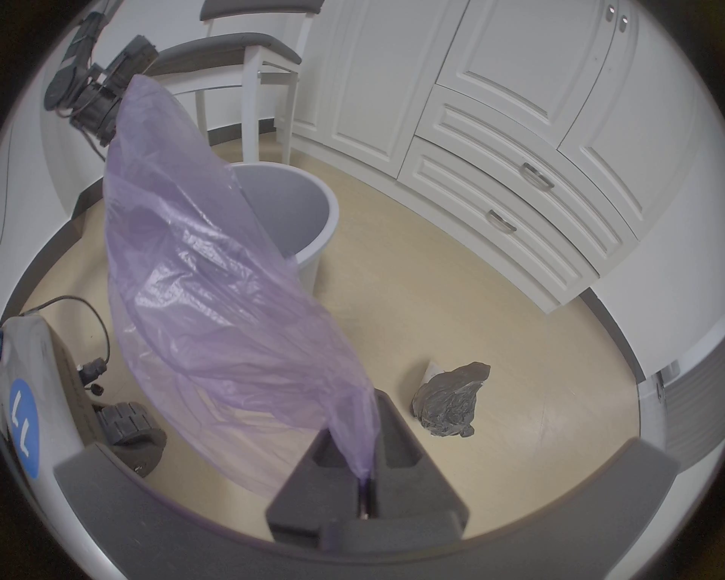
[INFO] real distance pixel [266, 121] to pixel [479, 282]: 146.2 cm
[INFO] lens-to-pixel [328, 222] distance: 18.2 cm
[INFO] pixel [479, 282] depth value: 58.2 cm
[INFO] foreground pick, pixel [485, 404] vs pixel [537, 336]: pixel [485, 404]
[INFO] more distant of pixel [266, 121] / pixel [302, 241]: pixel [266, 121]
[INFO] pixel [514, 418] depth value: 33.9 cm
[INFO] 3D dist pixel [537, 336] to pixel [302, 241]: 75.9 cm
[INFO] spatial distance pixel [514, 418] to pixel [328, 222]: 56.1 cm
